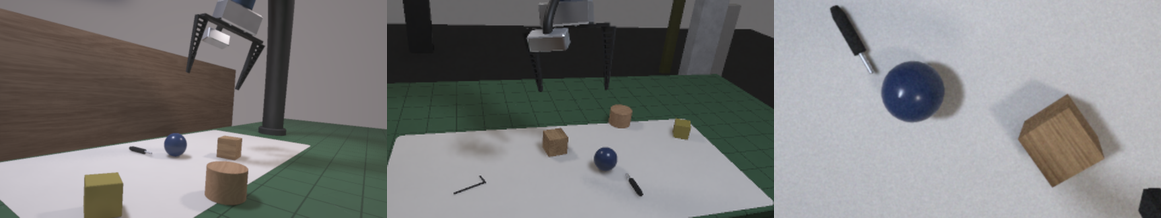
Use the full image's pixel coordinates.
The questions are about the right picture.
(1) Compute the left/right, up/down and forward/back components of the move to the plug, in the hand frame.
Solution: 9.5 cm left, 0.5 cm up and 16.2 cm forward
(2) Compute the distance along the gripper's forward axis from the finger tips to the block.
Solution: About 9.1 cm
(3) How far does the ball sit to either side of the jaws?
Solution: 3.9 cm left
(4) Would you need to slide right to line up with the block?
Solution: Yes
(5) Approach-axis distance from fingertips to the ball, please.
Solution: About 11.2 cm
